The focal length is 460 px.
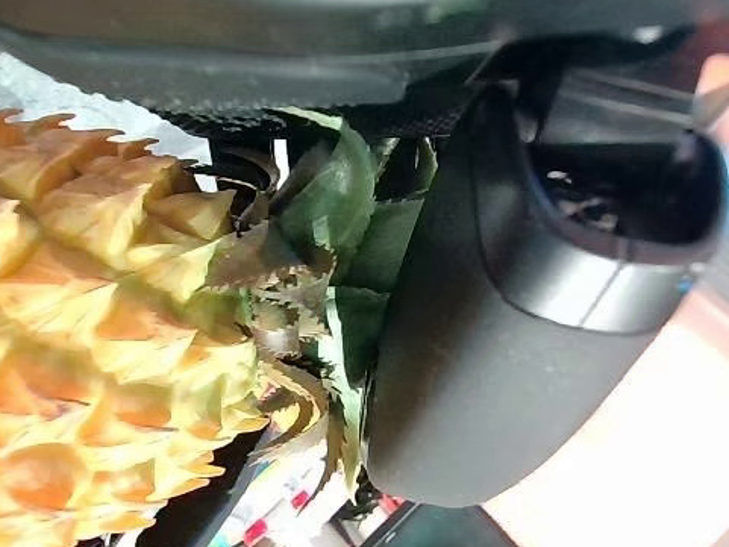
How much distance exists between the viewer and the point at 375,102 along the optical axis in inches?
2.62

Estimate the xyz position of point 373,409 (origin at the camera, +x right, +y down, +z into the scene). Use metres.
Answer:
(0.001, 0.026, 0.086)

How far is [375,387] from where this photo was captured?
0.085 meters

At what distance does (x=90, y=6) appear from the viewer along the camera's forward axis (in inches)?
1.91

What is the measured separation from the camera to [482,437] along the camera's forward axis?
0.076m

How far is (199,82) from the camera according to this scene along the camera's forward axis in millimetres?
59

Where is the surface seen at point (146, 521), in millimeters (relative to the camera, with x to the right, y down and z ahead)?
(-50, 57, 104)

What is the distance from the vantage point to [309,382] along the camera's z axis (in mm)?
93

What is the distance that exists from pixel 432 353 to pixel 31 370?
0.073m

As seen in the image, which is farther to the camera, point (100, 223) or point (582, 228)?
point (100, 223)

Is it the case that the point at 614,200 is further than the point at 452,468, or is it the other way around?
the point at 452,468

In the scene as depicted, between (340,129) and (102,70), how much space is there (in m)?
0.035

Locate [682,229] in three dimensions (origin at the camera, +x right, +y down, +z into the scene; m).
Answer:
(0.037, -0.005, 0.054)

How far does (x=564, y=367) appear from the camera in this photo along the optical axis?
62 millimetres

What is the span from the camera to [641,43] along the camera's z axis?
5.3 cm

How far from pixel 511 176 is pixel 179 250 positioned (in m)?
0.061

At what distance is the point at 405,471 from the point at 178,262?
0.058 metres

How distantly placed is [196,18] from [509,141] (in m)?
0.038

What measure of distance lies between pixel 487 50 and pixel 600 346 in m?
0.040

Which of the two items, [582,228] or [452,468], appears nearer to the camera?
[582,228]

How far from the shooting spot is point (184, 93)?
0.062 meters
